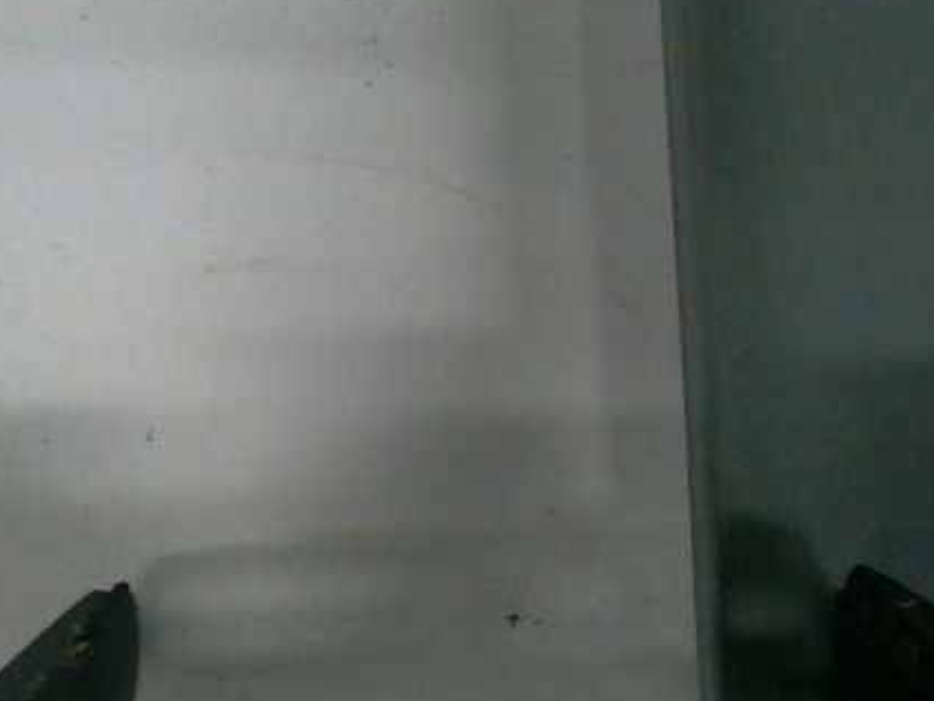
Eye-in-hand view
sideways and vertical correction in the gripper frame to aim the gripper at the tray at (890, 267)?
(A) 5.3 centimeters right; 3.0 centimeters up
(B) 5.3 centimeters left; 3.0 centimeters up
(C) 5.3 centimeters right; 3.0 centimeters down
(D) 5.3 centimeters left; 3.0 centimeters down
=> A
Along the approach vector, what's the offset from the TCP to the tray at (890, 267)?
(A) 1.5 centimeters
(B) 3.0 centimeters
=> B
